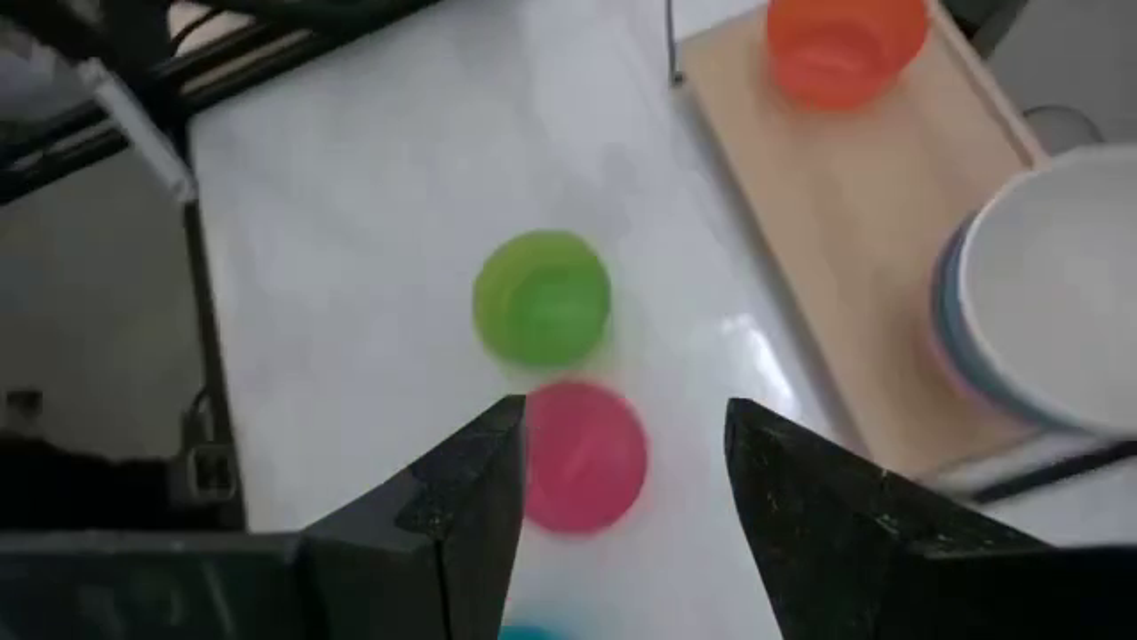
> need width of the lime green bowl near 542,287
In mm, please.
around 122 mm
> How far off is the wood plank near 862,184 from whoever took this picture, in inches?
around 17.4 in
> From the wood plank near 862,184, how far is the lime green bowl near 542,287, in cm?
around 27.1 cm
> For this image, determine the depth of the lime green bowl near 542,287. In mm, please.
around 517 mm
